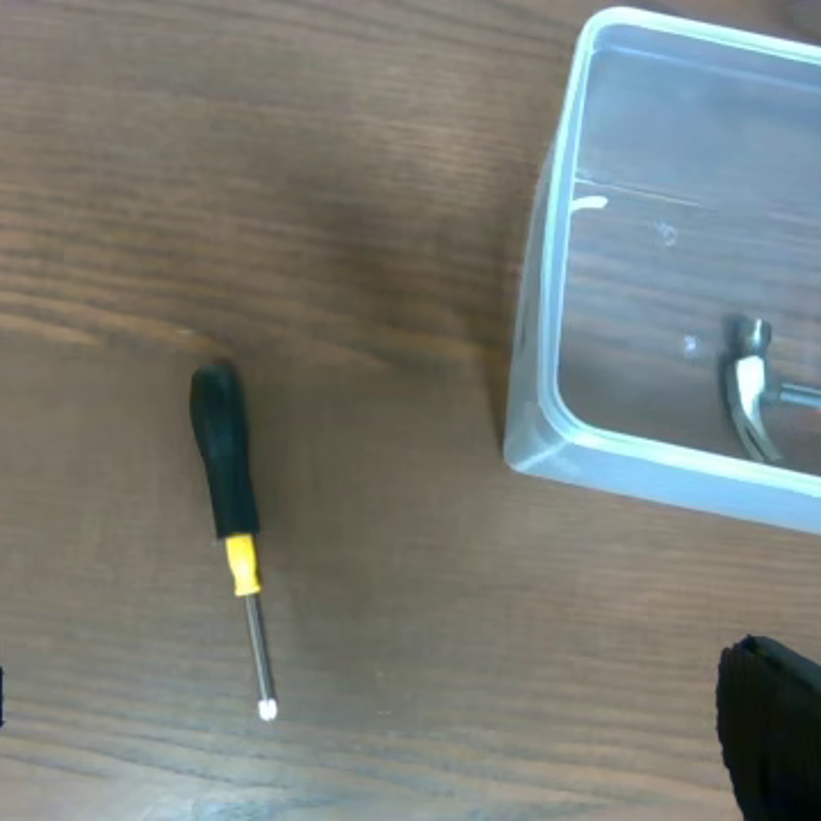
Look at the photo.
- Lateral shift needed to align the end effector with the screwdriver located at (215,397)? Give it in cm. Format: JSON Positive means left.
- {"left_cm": 6.3}
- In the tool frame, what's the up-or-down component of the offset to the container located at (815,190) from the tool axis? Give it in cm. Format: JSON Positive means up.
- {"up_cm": 1.0}
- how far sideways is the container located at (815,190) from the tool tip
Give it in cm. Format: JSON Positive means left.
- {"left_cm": -22.8}
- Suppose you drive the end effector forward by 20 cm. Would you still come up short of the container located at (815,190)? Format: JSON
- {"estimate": true}
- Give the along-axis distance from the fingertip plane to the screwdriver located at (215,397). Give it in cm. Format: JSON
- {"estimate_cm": 22.3}
